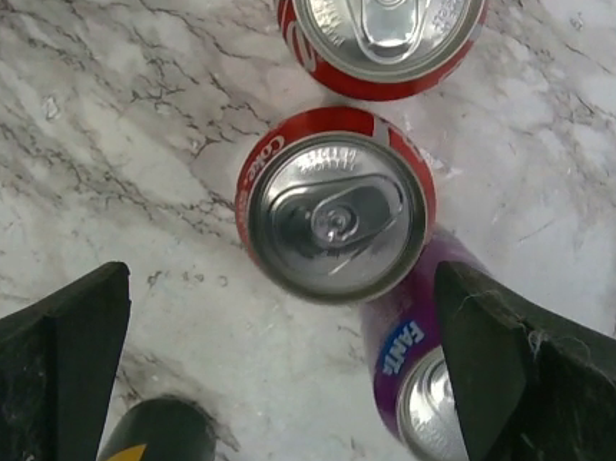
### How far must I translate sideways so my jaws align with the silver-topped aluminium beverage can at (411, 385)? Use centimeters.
4.0 right

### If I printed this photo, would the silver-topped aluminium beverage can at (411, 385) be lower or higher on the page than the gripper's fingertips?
lower

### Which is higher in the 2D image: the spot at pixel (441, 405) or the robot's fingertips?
the robot's fingertips

